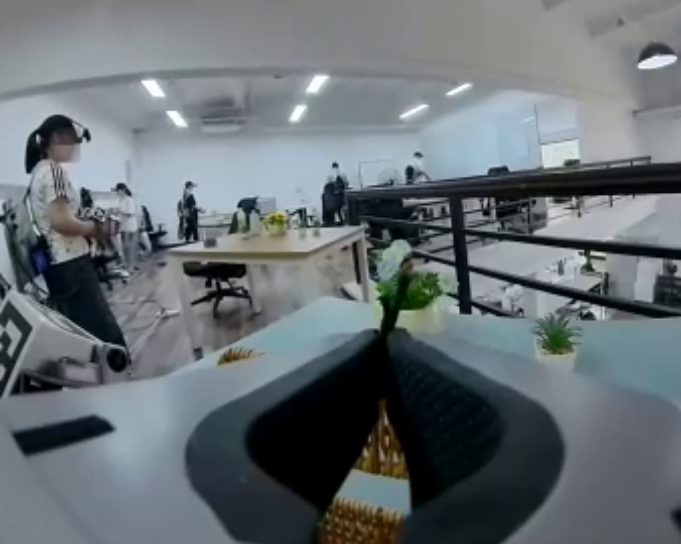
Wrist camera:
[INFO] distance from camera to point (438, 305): 1.7ft
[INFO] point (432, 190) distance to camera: 5.0ft
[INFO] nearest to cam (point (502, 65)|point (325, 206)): point (502, 65)
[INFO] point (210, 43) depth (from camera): 6.7ft
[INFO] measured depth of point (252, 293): 9.2ft
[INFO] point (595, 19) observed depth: 8.6ft
